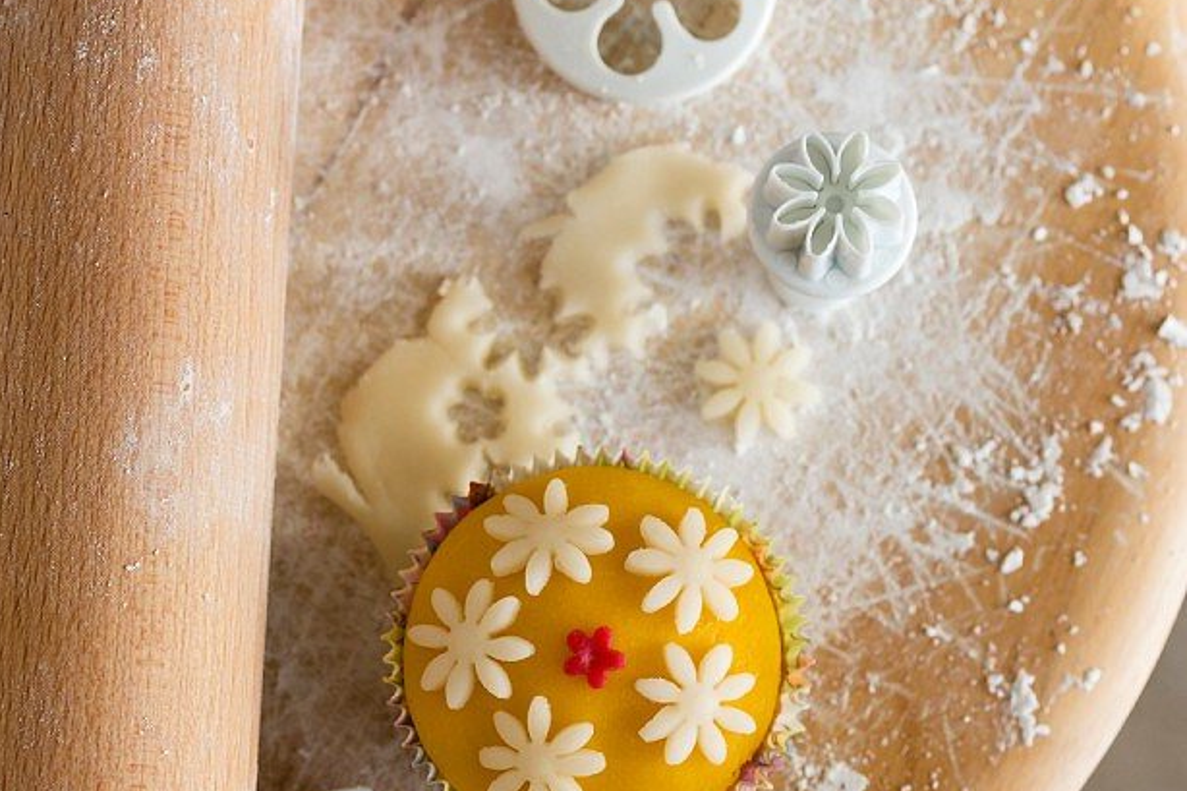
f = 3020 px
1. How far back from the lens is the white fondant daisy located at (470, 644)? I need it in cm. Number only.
50.3
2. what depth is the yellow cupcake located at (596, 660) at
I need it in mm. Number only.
495
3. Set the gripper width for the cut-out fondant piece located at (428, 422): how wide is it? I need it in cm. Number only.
2.9
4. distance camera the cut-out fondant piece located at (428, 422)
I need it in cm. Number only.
55.0
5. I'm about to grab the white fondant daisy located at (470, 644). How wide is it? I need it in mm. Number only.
22
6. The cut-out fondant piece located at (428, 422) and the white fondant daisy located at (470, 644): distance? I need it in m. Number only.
0.059
